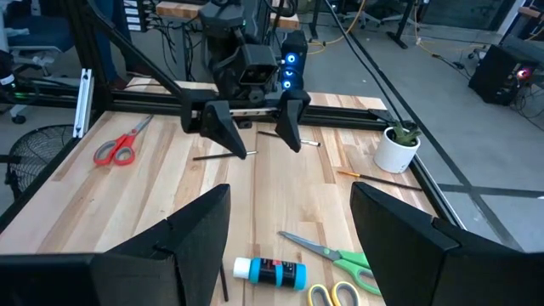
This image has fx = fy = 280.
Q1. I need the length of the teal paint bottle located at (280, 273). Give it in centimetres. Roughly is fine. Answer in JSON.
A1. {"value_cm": 10}

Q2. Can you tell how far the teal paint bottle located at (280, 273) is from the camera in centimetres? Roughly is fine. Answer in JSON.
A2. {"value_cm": 37}

